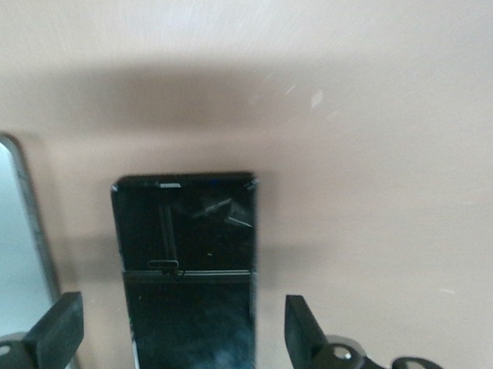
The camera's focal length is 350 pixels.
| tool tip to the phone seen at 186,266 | 1.8 centimeters |
